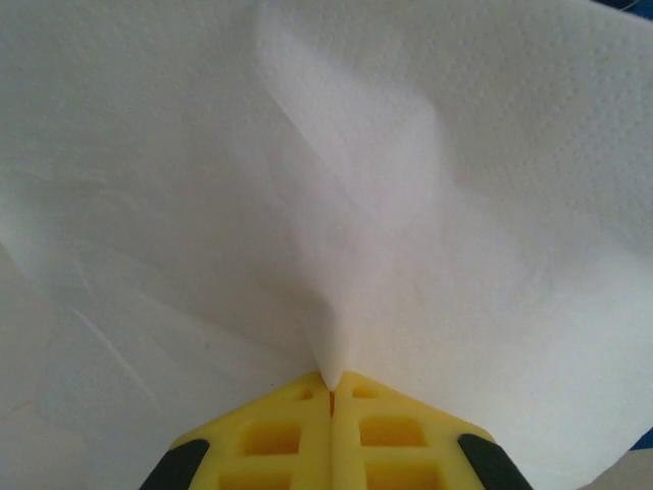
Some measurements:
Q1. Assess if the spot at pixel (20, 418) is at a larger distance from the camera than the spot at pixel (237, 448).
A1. yes

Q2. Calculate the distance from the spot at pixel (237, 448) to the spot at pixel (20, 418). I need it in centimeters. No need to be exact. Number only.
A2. 44

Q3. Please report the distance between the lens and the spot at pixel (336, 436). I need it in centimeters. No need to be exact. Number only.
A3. 6

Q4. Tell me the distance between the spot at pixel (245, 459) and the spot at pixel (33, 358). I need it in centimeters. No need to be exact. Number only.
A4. 46

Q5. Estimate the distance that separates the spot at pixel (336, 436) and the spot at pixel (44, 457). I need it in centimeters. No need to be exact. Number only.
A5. 44

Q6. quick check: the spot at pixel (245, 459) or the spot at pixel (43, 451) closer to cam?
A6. spot at pixel (245, 459)

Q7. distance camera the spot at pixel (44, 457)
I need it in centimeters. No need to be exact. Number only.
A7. 37

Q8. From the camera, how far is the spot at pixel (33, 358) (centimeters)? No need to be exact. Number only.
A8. 40

